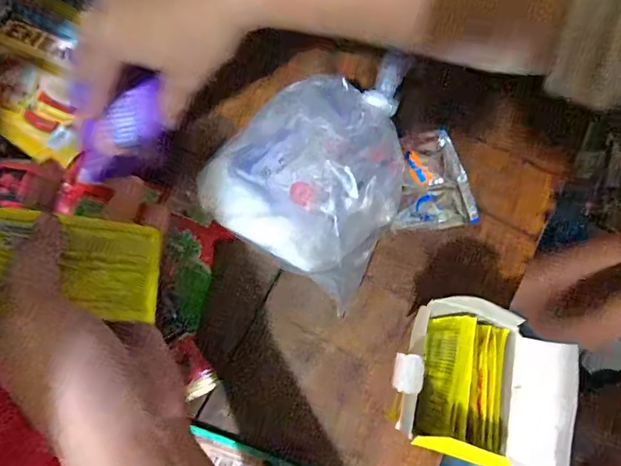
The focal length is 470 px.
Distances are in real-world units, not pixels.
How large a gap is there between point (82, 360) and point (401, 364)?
12.3 centimetres

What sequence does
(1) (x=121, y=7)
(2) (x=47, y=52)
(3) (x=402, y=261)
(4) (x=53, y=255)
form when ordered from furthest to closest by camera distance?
1. (2) (x=47, y=52)
2. (3) (x=402, y=261)
3. (1) (x=121, y=7)
4. (4) (x=53, y=255)

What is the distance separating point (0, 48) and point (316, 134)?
0.233 metres

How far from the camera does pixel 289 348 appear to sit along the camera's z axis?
0.997 feet

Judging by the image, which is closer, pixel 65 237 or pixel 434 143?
pixel 65 237

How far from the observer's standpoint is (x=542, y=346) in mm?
205

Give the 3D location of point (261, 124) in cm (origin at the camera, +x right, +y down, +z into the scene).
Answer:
(-3.1, -6.9, 30.3)

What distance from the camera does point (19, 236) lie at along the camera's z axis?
8.52 inches

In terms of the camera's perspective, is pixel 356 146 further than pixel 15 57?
No

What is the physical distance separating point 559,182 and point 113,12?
11.59 inches

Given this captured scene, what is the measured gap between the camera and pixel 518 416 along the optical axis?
201 millimetres

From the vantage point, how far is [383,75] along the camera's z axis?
0.314 meters

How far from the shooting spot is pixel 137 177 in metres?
0.318

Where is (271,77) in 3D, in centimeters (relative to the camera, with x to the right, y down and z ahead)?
(-2.8, -11.5, 35.1)

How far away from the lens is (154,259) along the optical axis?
9.12 inches

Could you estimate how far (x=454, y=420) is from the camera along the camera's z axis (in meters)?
0.214

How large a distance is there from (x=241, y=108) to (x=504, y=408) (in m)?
0.264

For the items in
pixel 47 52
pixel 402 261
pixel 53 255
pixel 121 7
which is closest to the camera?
pixel 53 255

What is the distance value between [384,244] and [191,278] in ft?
0.412

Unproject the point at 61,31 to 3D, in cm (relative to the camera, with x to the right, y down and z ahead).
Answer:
(-17.4, -14.2, 34.3)

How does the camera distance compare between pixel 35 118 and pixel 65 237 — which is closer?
pixel 65 237

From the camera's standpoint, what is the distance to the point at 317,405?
0.962ft

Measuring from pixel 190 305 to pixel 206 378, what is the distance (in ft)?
0.148
